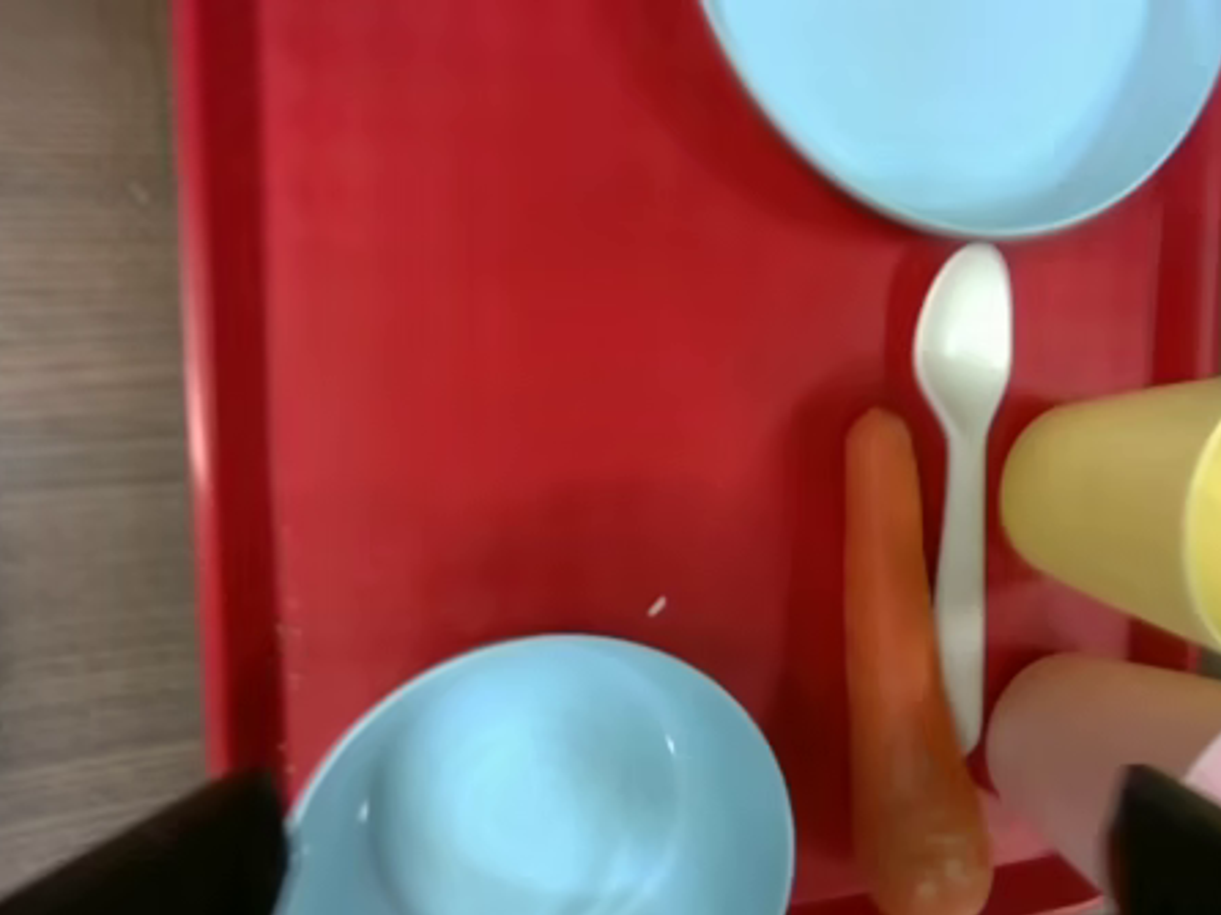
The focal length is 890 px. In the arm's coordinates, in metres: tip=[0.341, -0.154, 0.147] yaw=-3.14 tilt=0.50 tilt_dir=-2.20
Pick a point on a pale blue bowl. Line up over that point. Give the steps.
Pale blue bowl: pixel (543, 823)
Spot straight below the gripper: (525, 586)
Offset right in the picture ≈ 0.005 m
Offset up in the picture ≈ -0.066 m
Picture right, in the arm's axes = (cos(yaw), sin(yaw)) = (cos(-3.14), sin(-3.14)) = (-1.000, -0.002)
Picture up, in the arm's axes = (-sin(yaw), cos(yaw)) = (0.002, -1.000)
Move = offset right × picture right + offset up × picture up = 0.005 × (-1.000, -0.002) + (-0.066) × (0.002, -1.000) = (-0.005, 0.066) m
Target = tip + move = (0.341, -0.154) + (-0.005, 0.066) = (0.336, -0.088) m
Length of the move = √((-0.005)² + 0.066²) = 0.066 m
Lined up before moving (within 0.02 m)? 0.066 ≥ 0.02, so no
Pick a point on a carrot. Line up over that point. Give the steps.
Carrot: pixel (918, 817)
Spot straight below the gripper: (525, 586)
Offset right in the picture ≈ 0.105 m
Offset up in the picture ≈ -0.064 m
Picture right, in the arm's axes = (cos(yaw), sin(yaw)) = (cos(-3.14), sin(-3.14)) = (-1.000, -0.002)
Picture up, in the arm's axes = (-sin(yaw), cos(yaw)) = (0.002, -1.000)
Move = offset right × picture right + offset up × picture up = 0.105 × (-1.000, -0.002) + (-0.064) × (0.002, -1.000) = (-0.105, 0.064) m
Target = tip + move = (0.341, -0.154) + (-0.105, 0.064) = (0.236, -0.090) m
Length of the move = √((-0.105)² + 0.064²) = 0.123 m
Lined up before moving (within 0.02 m)? 0.123 ≥ 0.02, so no
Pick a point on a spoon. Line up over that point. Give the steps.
Spoon: pixel (962, 357)
Spot straight below the gripper: (525, 586)
Offset right in the picture ≈ 0.127 m
Offset up in the picture ≈ 0.066 m
Picture right, in the arm's axes = (cos(yaw), sin(yaw)) = (cos(-3.14), sin(-3.14)) = (-1.000, -0.002)
Picture up, in the arm's axes = (-sin(yaw), cos(yaw)) = (0.002, -1.000)
Move = offset right × picture right + offset up × picture up = 0.127 × (-1.000, -0.002) + 0.066 × (0.002, -1.000) = (-0.127, -0.066) m
Target = tip + move = (0.341, -0.154) + (-0.127, -0.066) = (0.214, -0.220) m
Length of the move = √((-0.127)² + (-0.066)²) = 0.143 m
Lined up before moving (within 0.02 m)? 0.143 ≥ 0.02, so no
